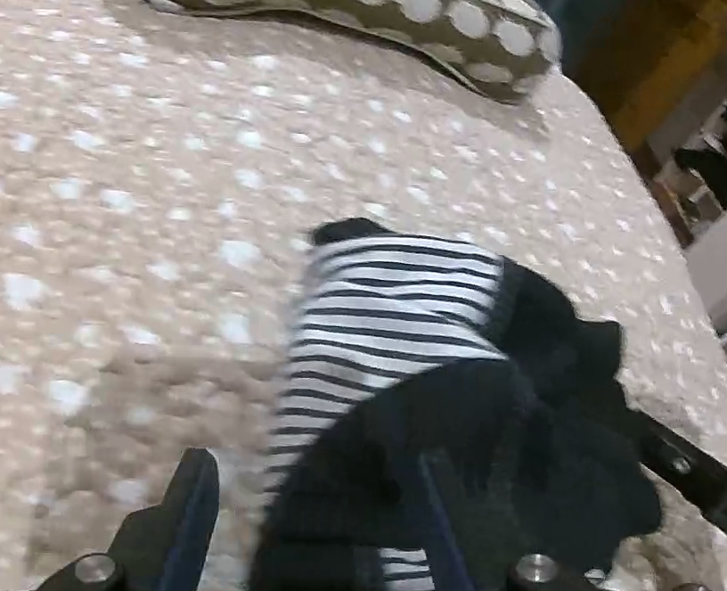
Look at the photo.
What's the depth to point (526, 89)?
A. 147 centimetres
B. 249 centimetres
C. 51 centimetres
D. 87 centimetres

C

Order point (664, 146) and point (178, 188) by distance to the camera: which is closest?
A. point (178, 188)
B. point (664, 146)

A

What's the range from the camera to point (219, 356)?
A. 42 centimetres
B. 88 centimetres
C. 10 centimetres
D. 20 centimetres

D

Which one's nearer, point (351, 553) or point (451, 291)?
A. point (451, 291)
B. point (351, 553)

B

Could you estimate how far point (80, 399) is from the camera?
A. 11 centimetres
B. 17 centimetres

B

